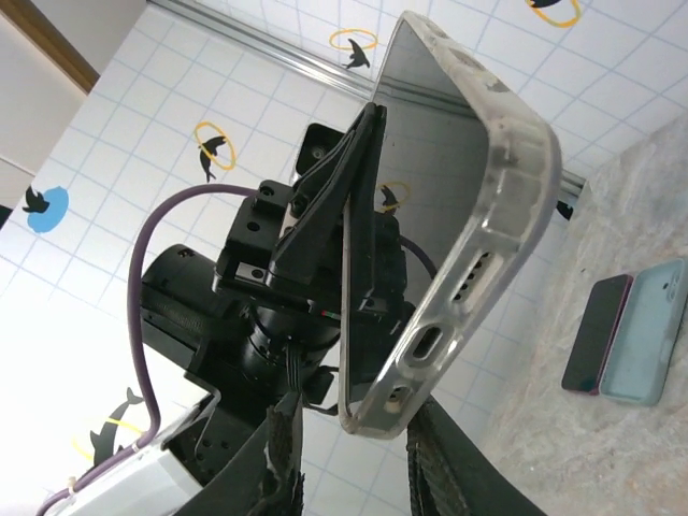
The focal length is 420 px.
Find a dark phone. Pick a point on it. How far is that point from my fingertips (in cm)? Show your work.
Where the fingertips would meet: pixel (357, 412), depth ≈ 9.5 cm
Dark phone: pixel (595, 335), depth ≈ 49.0 cm
Ahead = object depth - fingertip depth = 49.0 - 9.5 = 39.5 cm
Right of the fingertips ≈ 28.8 cm
Down from the fingertips ≈ 5.6 cm
Distance = √(ahead² + right² + down²) = √(39.5² + 28.8² + 5.6²) = 49.2 cm
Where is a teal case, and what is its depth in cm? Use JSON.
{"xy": [645, 346], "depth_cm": 41.6}
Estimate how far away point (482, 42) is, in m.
0.62
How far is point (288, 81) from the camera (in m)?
0.85
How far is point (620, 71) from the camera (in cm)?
55.4
